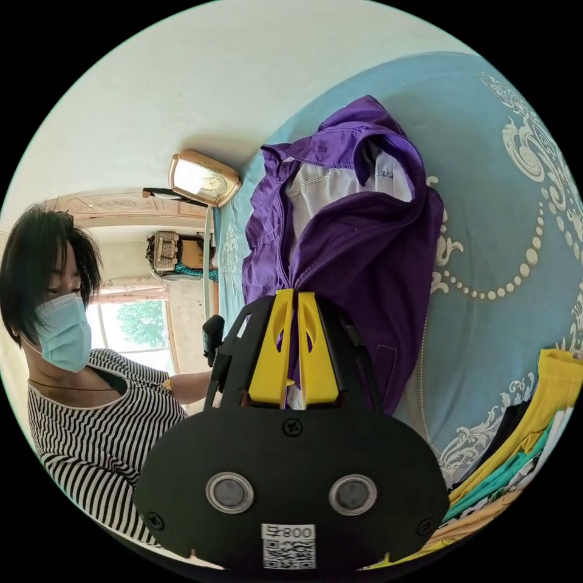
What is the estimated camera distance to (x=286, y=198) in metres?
0.332

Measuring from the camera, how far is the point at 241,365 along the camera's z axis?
0.228 feet

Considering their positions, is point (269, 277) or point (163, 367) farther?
point (163, 367)

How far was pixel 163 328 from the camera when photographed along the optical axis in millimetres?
2085

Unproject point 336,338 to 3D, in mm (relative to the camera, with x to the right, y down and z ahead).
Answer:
(21, 21, 83)

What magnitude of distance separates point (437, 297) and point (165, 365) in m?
3.196

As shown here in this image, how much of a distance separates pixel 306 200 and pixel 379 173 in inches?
6.26

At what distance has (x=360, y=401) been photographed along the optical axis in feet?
0.186

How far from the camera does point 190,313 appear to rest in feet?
7.327

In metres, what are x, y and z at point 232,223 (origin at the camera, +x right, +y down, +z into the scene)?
(-0.269, -0.318, 0.677)

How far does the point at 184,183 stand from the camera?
0.593 meters

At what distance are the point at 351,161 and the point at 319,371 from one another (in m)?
0.298

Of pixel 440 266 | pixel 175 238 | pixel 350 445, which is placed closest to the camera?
pixel 350 445

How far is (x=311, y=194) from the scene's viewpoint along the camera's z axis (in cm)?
28.9

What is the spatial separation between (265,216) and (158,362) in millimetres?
2940

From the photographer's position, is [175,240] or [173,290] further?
[173,290]

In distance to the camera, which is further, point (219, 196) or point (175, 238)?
point (175, 238)

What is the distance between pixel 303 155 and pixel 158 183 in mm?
839

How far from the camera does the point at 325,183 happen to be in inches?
10.53

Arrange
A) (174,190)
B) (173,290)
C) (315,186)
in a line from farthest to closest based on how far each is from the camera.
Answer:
(173,290) → (174,190) → (315,186)

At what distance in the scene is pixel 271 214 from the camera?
372mm

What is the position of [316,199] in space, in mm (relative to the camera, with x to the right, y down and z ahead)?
(40, -179, 284)

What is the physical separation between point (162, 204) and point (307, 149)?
1.347m
